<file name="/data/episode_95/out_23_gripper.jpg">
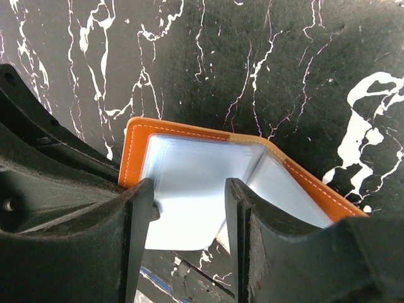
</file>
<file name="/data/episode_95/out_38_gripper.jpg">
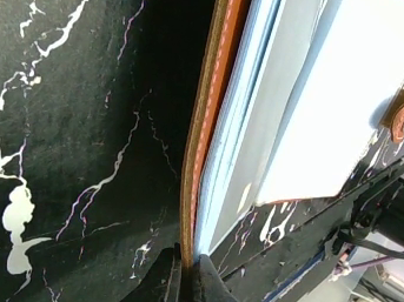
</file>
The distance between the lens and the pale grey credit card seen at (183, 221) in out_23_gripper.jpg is 6.7 inches.
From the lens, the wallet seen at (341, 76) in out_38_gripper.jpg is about 6.7 inches away.
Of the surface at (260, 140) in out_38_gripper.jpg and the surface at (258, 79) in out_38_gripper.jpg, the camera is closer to the surface at (258, 79) in out_38_gripper.jpg.
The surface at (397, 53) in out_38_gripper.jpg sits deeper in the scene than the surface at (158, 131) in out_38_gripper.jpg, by 2.0 inches.
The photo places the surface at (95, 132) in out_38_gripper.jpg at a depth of 4.7 inches.
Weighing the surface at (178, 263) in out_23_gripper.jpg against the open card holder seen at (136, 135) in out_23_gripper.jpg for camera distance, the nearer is the open card holder seen at (136, 135) in out_23_gripper.jpg.
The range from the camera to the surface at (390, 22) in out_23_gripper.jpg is 4.1 inches.
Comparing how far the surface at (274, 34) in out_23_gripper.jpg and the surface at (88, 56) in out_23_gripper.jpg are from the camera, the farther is the surface at (88, 56) in out_23_gripper.jpg.
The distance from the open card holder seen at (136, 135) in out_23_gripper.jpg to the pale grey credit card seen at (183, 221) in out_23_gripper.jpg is 2.8 inches.
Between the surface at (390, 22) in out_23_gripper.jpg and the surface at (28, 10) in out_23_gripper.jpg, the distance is 11.6 inches.
